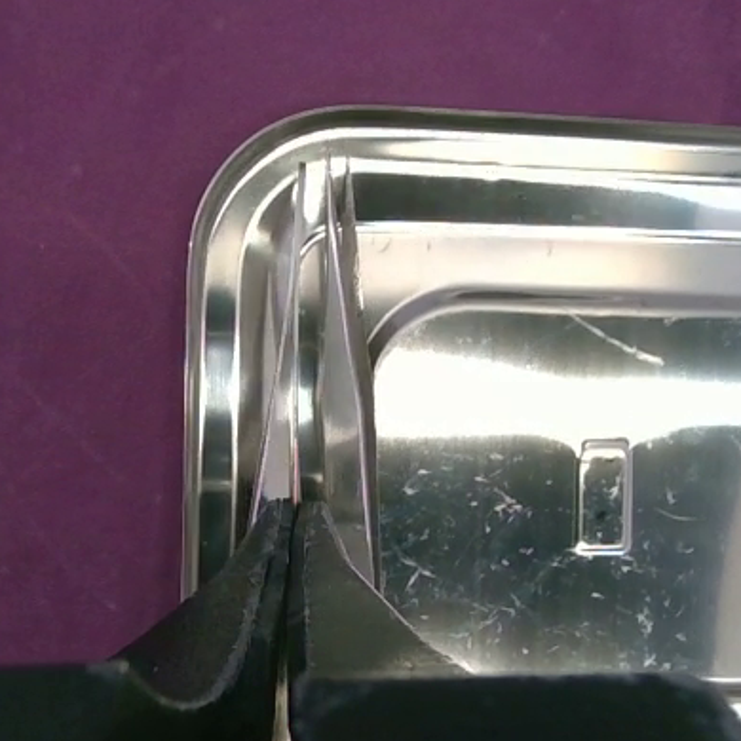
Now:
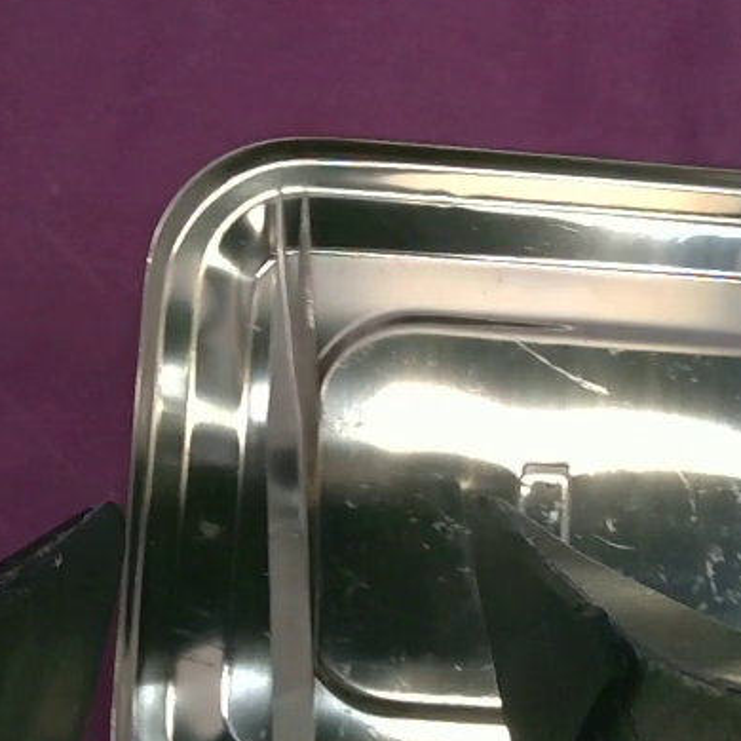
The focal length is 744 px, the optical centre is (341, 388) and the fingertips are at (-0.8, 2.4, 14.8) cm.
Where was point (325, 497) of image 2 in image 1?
[383, 485]
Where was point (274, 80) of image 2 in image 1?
[307, 47]
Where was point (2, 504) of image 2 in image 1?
[39, 512]
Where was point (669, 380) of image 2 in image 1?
[723, 348]
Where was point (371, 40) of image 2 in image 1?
[406, 2]
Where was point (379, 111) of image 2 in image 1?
[418, 76]
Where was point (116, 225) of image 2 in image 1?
[145, 206]
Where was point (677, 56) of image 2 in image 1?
[721, 13]
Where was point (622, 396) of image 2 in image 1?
[677, 366]
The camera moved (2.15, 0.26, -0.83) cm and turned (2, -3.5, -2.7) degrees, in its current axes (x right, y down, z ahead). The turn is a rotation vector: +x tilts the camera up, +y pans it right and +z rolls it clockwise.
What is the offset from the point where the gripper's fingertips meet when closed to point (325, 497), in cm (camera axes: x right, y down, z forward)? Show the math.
In image 1: (383, 485)
Lens distortion: small
Corrected for the turn = (383, 485) rotated by (-2, 3.5, 2.7) degrees = (424, 515)
Shift in x = 424 - 325 = 99 px
Pixels from centre = 424 - 341 = 83 px
Depth = (focal length × move right - pixels from centre × move ahead) / shift = (744 × 2.15 - 83 × (-0.83)) / 99 = (1599.6 - (-68.89)) / 99 = 1668.49 / 99 = 16.9 cm
Right of the camera = (x - centre x) × depth / focal length = (325 - 341) × 16.9 / 744 = -0.4 cm
Down from the camera = (y - centre y) × depth / focal length = (497 - 388) × 16.9 / 744 = 2.5 cm
From the fingertips = (right, down, depth) - fingertips = (-0.4, 2.5, 16.9) - (-0.8, 2.4, 14.8) = (0.4, 0.1, 2.1) cm
If I closed now, would that point be between the fingertips? maybe
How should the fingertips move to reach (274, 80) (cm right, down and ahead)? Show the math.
In image 1: (307, 47)
Lens distortion: small
Corrected for the turn = (307, 47) rotated by (-2, 3.5, 2.7) degrees = (368, 78)
Shift in x = 368 - 274 = 94 px
Pixels from centre = 368 - 341 = 27 px
Depth = (focal length × move right - pixels from centre × move ahead) / shift = (744 × 2.15 - 27 × (-0.83)) / 94 = (1599.6 - (-22.41)) / 94 = 1622.01 / 94 = 17.3 cm
Right of the camera = (x - centre x) × depth / focal length = (274 - 341) × 17.3 / 744 = -1.6 cm
Down from the camera = (y - centre y) × depth / focal length = (80 - 388) × 17.3 / 744 = -7.2 cm
From the fingertips = (right, down, depth) - fingertips = (-1.6, -7.2, 17.3) - (-0.8, 2.4, 14.8) = (-0.8, -9.6, 2.5) cm
If I closed now, would that point be between the fingertips? no
